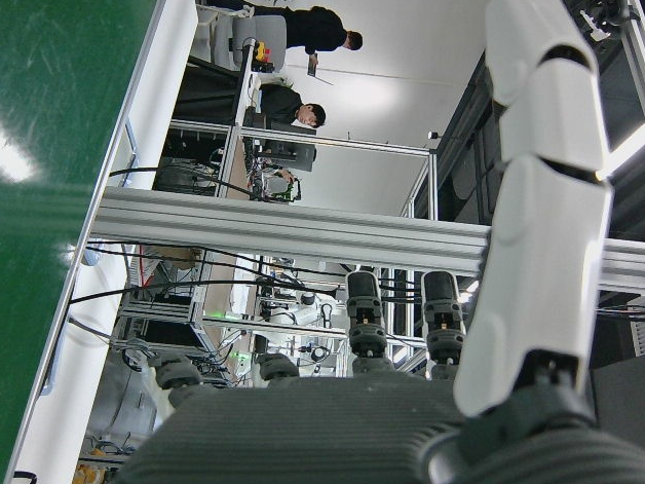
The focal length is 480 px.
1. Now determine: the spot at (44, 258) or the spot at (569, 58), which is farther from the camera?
the spot at (44, 258)
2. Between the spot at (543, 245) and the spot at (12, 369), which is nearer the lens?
the spot at (543, 245)
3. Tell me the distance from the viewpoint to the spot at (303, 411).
10.4 centimeters
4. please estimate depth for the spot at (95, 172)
42.0 centimeters
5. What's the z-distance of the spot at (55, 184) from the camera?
34.8 centimeters
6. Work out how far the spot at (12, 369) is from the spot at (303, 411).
30.6 centimeters
